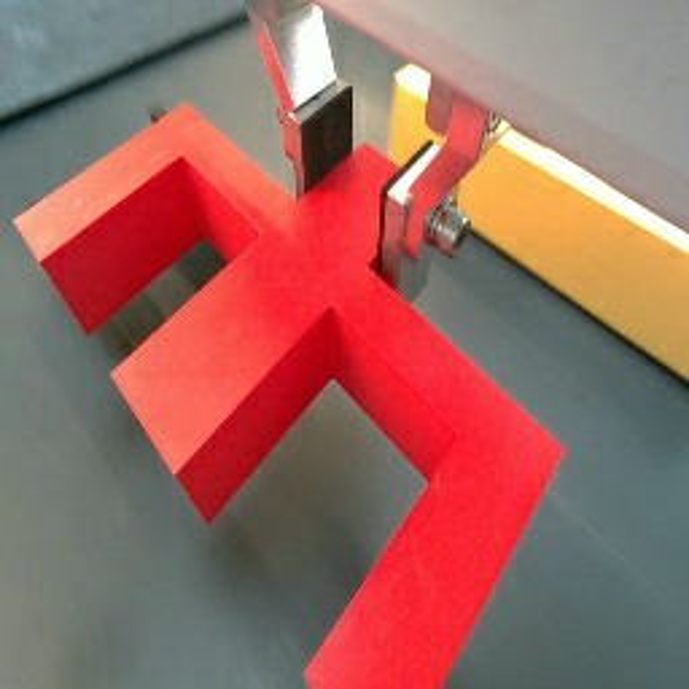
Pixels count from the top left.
For the spot at pixel x=316, y=90 and the spot at pixel x=571, y=259, whose distance to the camera is larger?

the spot at pixel x=571, y=259

Say the depth of the spot at pixel x=222, y=246. No need to be exact. Don't use digits.

seven inches

Seen from the camera, which is farther off, the spot at pixel x=483, y=197 or the spot at pixel x=122, y=566?

the spot at pixel x=483, y=197

distance from camera to the spot at pixel x=493, y=160? No need to be exact. Don't use digits.

ten inches

Checking: how far is the spot at pixel x=668, y=566 from the spot at pixel x=122, y=566? No need to be exact. Don't use digits.

nine inches

From where this photo was taken, how far away is the spot at pixel x=668, y=566? No need to be exact. Don't use digits.

seven inches

how far is the spot at pixel x=316, y=90 from the spot at pixel x=571, y=259 in real life
No need to be exact. Don't use digits.

seven inches

How distant is the spot at pixel x=483, y=197 from the spot at pixel x=222, y=246? No need to be exact. Don't use digits.

seven inches

